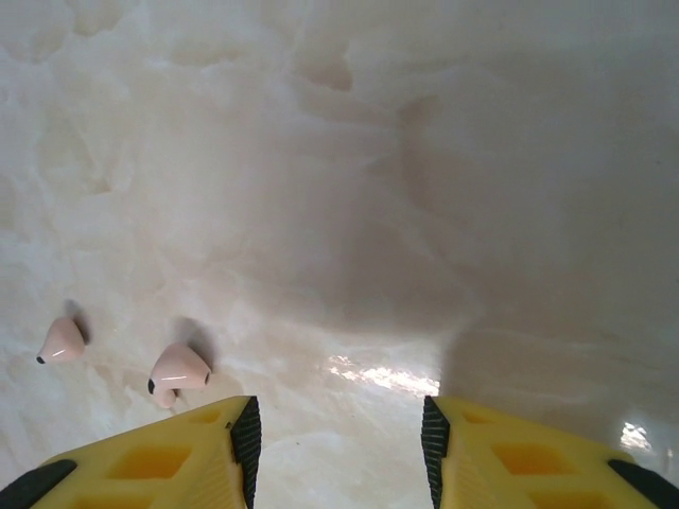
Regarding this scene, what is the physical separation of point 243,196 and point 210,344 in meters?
0.050

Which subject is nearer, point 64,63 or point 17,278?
point 64,63

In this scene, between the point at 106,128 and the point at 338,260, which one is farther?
the point at 106,128

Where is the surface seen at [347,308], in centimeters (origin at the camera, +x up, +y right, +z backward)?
(-1.2, 0.2, -10.3)

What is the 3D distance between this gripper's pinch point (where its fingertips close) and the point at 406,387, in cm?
1.9

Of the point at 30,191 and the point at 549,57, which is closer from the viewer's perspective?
the point at 549,57

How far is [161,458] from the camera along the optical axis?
0.232ft

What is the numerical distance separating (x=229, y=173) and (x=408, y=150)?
0.048m

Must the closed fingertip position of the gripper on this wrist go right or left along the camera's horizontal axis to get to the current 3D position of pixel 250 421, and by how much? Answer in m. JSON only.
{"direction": "left", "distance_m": 0.019}

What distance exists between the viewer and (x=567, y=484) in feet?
0.187

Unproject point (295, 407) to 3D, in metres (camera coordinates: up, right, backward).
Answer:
(-0.043, -0.013, -0.121)

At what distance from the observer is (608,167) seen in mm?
71

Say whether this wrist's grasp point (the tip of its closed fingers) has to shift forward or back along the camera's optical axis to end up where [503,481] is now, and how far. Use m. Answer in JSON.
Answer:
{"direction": "back", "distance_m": 0.036}

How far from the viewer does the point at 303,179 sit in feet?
0.322

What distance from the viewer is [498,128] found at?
7.7 centimetres

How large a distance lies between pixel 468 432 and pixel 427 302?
30mm

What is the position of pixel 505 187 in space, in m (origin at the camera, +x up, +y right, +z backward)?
(0.014, 0.032, -0.079)

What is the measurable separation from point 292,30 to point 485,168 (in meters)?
0.050

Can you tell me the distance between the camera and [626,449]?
0.083m

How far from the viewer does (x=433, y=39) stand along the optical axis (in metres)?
0.077

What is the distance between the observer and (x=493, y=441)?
0.226ft

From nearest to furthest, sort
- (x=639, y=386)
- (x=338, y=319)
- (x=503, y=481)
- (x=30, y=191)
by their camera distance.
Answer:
(x=503, y=481) → (x=639, y=386) → (x=338, y=319) → (x=30, y=191)

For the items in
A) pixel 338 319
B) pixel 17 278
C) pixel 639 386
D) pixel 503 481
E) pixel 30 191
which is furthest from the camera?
pixel 17 278

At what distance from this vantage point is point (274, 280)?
11.1 cm

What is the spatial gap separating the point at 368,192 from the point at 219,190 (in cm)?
4.3

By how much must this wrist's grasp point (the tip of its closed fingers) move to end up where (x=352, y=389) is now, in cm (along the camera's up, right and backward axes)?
(0.1, 0.3, -1.6)

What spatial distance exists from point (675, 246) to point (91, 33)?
0.480ft
